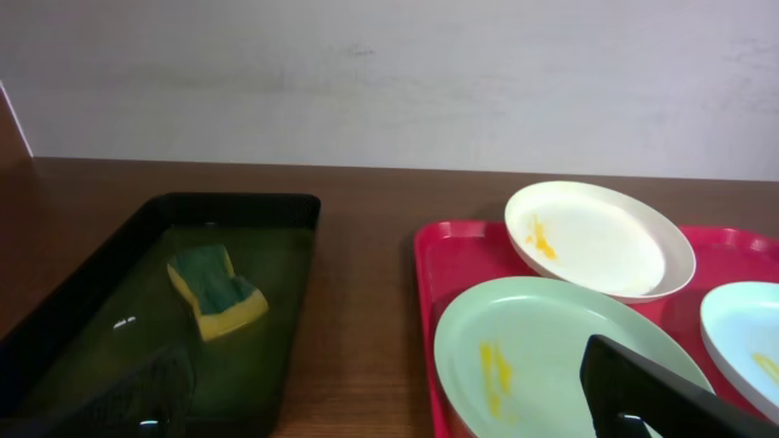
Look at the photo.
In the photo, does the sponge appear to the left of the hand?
Yes.

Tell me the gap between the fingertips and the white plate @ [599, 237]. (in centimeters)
42.1

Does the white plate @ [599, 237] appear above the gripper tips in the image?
Yes.

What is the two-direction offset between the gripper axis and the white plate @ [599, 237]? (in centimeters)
right 23.6; down 14.1

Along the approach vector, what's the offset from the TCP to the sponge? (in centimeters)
19.9

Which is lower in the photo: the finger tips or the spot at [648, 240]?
The finger tips.

